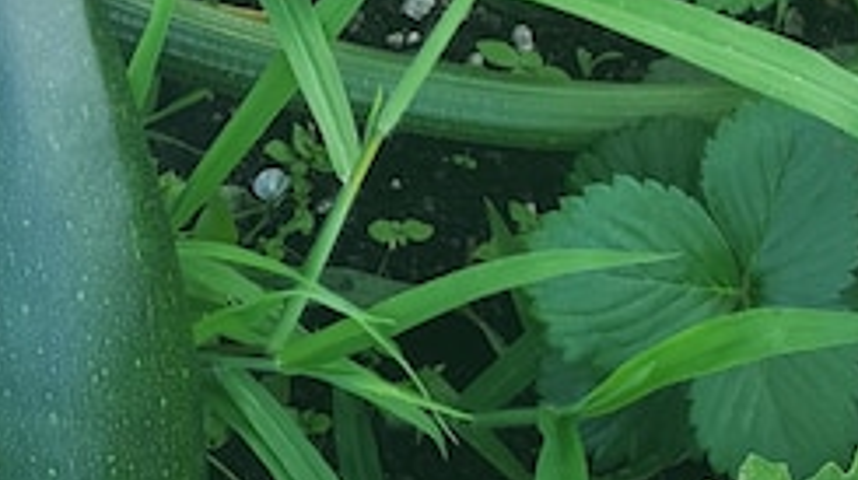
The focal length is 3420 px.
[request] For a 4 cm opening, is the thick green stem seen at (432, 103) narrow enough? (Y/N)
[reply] Y.
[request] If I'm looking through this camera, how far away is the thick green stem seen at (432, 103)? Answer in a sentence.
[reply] In camera coordinates, the thick green stem seen at (432, 103) has a depth of 98 cm.
